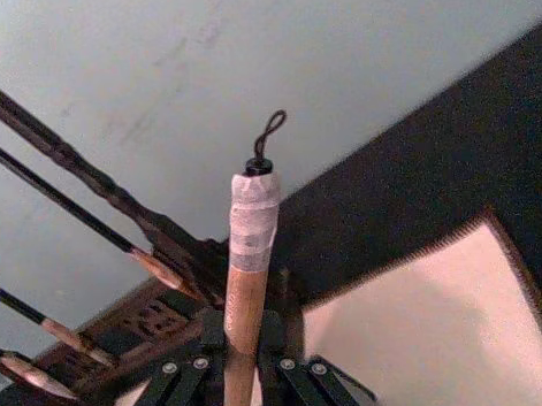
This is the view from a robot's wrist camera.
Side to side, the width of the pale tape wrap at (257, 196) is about 13 mm.
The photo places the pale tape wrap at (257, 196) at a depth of 121 mm.
